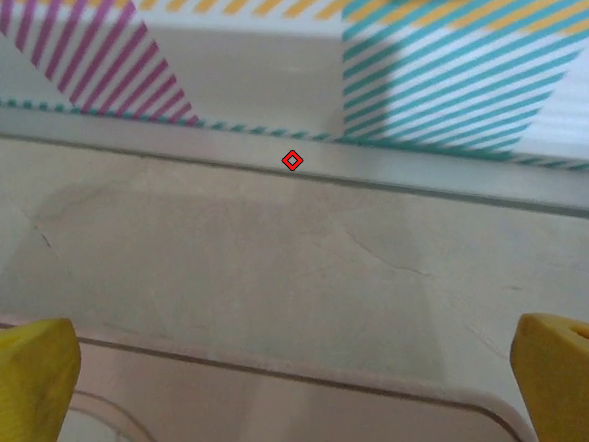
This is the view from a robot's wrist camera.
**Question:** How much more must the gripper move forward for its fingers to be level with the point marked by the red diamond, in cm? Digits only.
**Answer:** 14.9

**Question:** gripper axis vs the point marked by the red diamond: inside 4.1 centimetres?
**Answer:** yep

